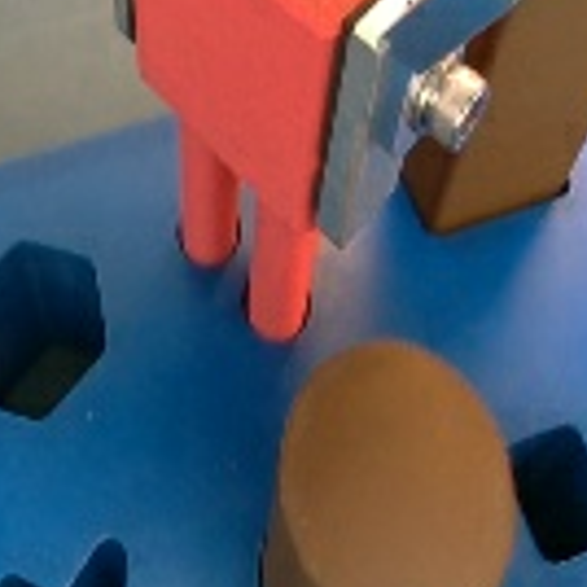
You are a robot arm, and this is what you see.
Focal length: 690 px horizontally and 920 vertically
At what distance from the camera does the spot at pixel x=361, y=124 appear?
[A] 0.113 metres
[B] 0.240 metres

[A]

At what distance from the camera does the spot at pixel x=295, y=571 appear?
[A] 0.123 metres
[B] 0.236 metres
[C] 0.064 metres
[D] 0.452 metres

[A]

At what distance from the camera does the spot at pixel x=562, y=545 appear?
[A] 0.406 metres
[B] 0.204 metres
[C] 0.807 metres

[B]

At what distance from the camera does the spot at pixel x=449, y=536 appear?
[A] 0.122 metres
[B] 0.068 metres

[A]

At what distance from the camera does the spot at pixel x=527, y=164 appear?
[A] 0.201 metres
[B] 0.319 metres
[C] 0.508 metres
[D] 0.126 metres

[A]

At what distance from the camera does the spot at pixel x=63, y=216 appear?
[A] 0.199 metres
[B] 0.070 metres
[C] 0.099 metres
[D] 0.140 metres

[A]

Any idea how far the spot at pixel x=567, y=545 is from the spot at pixel x=63, y=216?
[A] 0.159 metres
[B] 0.316 metres

[A]

